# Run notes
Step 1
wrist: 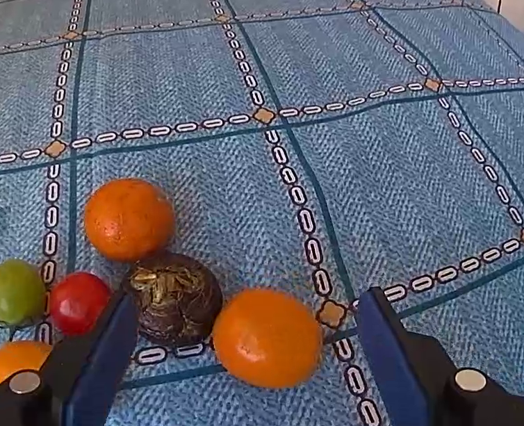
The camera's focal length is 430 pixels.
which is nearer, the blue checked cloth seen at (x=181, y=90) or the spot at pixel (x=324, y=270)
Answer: spot at pixel (x=324, y=270)
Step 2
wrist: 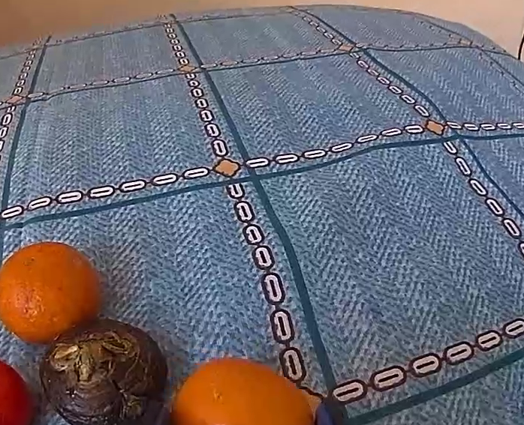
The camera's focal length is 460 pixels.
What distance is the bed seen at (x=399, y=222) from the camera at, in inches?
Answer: 8.2
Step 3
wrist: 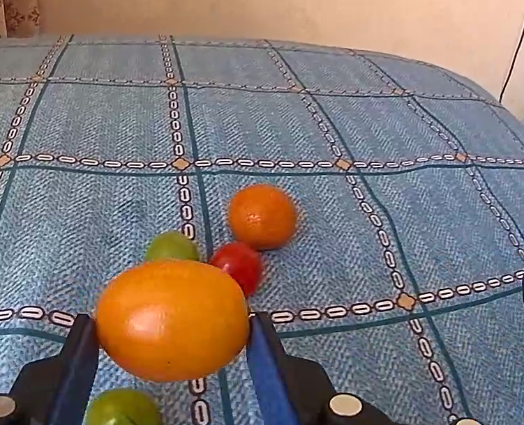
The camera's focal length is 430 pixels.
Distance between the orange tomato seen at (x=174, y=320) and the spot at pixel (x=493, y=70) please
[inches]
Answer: 60.8
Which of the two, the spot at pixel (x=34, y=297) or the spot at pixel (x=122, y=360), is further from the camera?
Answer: spot at pixel (x=34, y=297)
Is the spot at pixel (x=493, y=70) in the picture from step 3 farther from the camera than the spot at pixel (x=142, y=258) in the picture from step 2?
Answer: Yep.
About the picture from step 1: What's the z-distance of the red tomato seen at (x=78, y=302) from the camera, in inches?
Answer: 6.0
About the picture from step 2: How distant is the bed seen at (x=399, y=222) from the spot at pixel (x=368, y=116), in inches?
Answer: 3.5
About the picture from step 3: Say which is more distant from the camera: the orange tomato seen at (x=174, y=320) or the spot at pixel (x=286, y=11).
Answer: spot at pixel (x=286, y=11)
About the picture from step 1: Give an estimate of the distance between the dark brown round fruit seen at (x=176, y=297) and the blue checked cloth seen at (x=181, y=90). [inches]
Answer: 6.0
